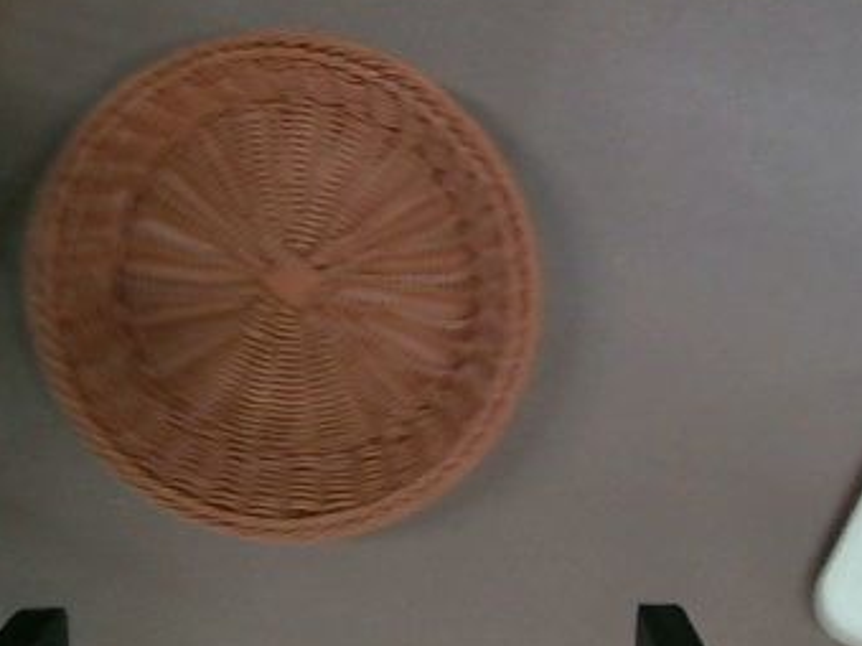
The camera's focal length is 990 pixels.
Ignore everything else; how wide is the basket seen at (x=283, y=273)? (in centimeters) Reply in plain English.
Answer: Side to side, the width of the basket seen at (x=283, y=273) is about 29.1 cm.
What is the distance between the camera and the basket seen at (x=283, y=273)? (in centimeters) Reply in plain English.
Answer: The basket seen at (x=283, y=273) lies at roughly 59.2 cm from the camera.
